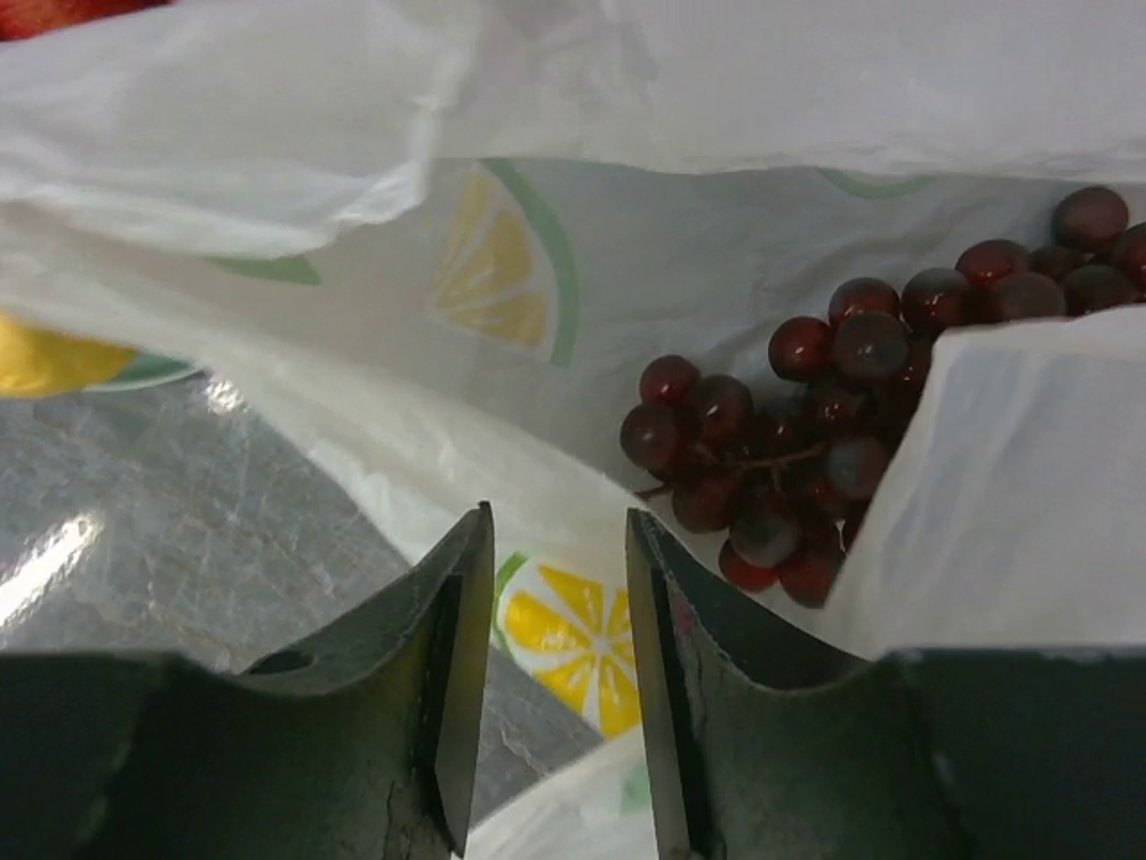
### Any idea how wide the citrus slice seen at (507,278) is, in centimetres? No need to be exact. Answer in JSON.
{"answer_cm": 5}

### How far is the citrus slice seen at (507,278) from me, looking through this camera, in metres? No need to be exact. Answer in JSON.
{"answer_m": 0.25}

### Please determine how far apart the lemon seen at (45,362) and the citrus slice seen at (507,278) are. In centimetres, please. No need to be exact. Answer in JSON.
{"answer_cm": 14}

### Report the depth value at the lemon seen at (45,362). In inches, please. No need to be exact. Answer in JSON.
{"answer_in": 8}

